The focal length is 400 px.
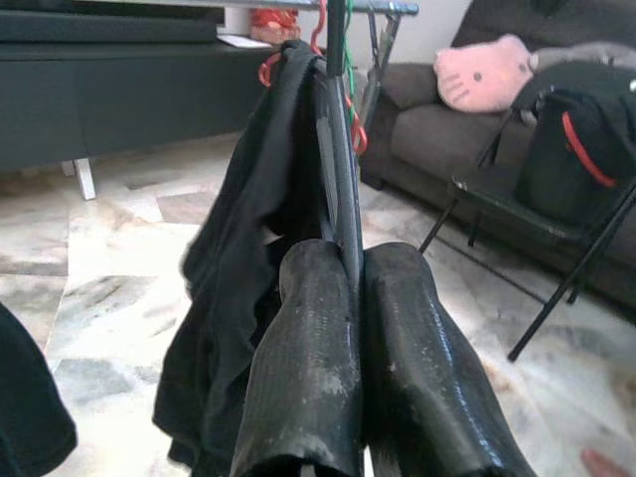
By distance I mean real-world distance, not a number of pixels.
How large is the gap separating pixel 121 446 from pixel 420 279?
93.7 centimetres

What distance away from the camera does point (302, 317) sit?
0.065m

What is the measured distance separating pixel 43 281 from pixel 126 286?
0.757ft

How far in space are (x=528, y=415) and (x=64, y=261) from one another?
1.379m

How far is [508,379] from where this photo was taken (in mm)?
1069

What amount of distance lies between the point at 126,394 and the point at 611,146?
120.0cm

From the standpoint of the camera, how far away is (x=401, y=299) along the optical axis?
6.7 cm

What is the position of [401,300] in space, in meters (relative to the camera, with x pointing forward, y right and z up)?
(0.067, 0.014, -0.010)

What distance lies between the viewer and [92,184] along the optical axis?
1484 mm

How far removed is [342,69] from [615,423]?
4.149 feet

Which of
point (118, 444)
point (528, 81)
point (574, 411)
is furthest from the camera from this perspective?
point (528, 81)

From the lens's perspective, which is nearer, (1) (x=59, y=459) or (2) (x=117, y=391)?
(1) (x=59, y=459)

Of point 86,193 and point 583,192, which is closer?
point 583,192

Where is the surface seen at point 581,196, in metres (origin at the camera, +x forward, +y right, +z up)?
(0.921, 0.618, 0.107)

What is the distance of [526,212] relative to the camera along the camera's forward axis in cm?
100.2

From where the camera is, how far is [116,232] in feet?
4.491

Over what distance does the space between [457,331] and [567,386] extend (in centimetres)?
126.3

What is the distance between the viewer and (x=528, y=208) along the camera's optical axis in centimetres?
101.1

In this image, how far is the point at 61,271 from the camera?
117.6 cm

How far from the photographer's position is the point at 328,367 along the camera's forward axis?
0.188 feet

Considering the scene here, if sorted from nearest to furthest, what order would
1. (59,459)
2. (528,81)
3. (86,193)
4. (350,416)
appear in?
(350,416), (59,459), (528,81), (86,193)

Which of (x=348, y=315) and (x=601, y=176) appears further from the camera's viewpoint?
(x=601, y=176)

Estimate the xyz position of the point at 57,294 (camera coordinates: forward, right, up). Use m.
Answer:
(1.102, -0.733, -0.148)
